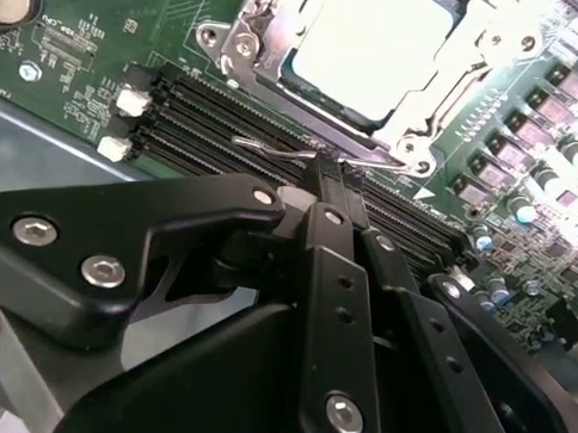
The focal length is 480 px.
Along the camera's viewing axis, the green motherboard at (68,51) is 171 mm out.
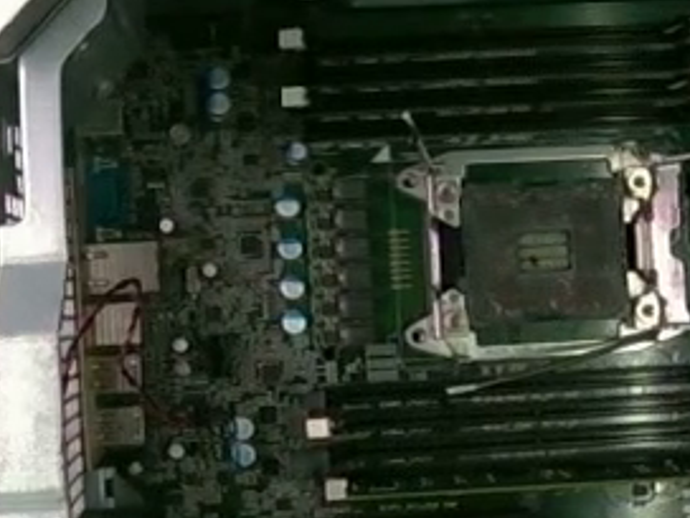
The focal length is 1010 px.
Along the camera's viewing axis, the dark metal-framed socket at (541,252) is 370 mm out.
